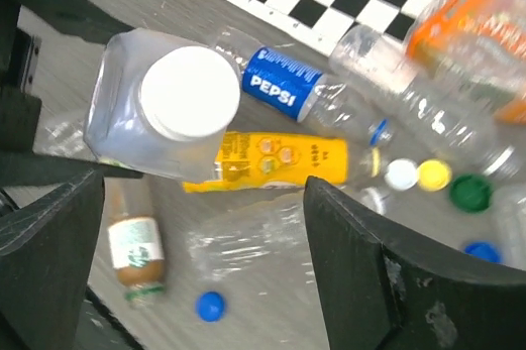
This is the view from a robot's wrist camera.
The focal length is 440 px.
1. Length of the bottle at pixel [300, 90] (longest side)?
0.225 metres
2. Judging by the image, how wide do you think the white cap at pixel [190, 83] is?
0.043 metres
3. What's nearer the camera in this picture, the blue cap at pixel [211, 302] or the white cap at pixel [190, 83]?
The white cap
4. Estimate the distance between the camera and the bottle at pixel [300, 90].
0.461 metres
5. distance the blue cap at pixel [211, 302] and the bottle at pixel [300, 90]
0.241 metres
